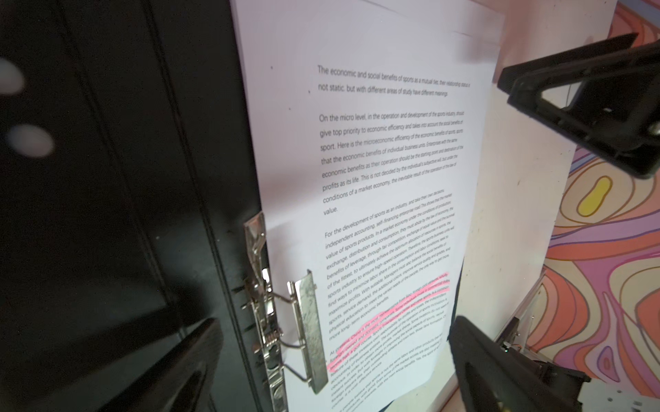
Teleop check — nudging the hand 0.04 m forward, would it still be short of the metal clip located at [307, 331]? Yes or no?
No.

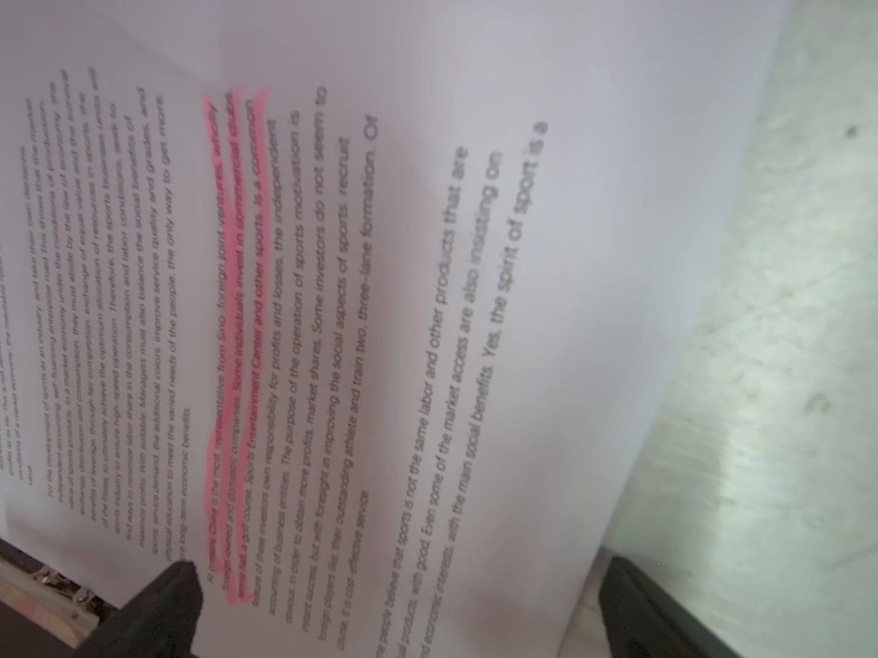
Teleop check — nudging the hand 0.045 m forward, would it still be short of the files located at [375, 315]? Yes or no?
No.

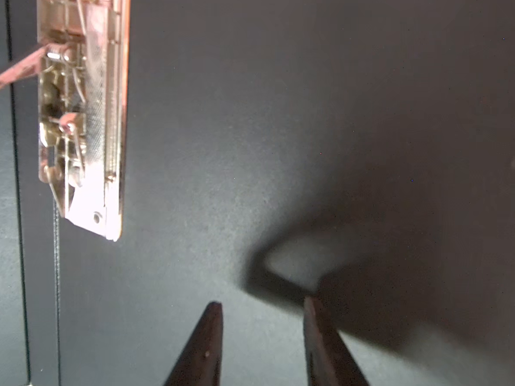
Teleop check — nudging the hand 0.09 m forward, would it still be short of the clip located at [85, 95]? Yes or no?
No.

